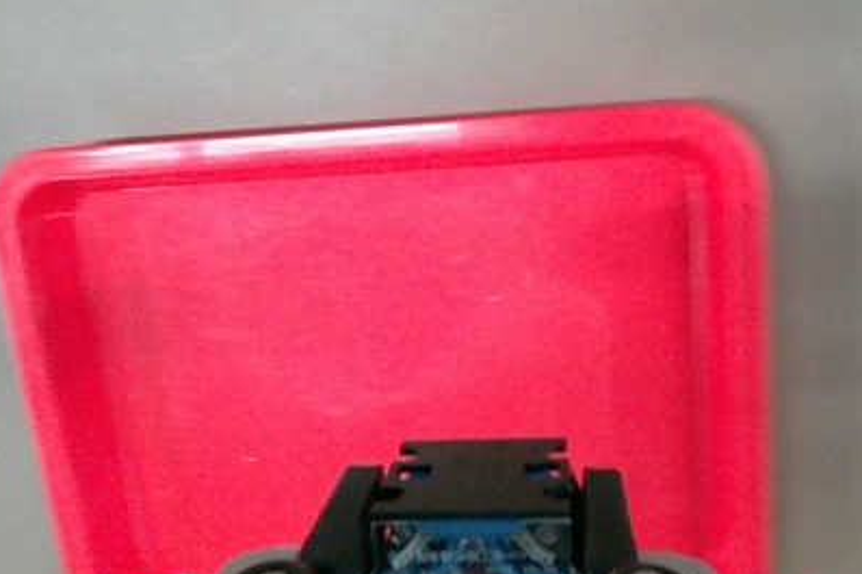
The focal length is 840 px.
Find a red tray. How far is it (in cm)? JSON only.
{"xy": [245, 312], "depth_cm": 39.5}
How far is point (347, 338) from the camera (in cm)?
39.6
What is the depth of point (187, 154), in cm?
35.4
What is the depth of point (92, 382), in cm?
40.2
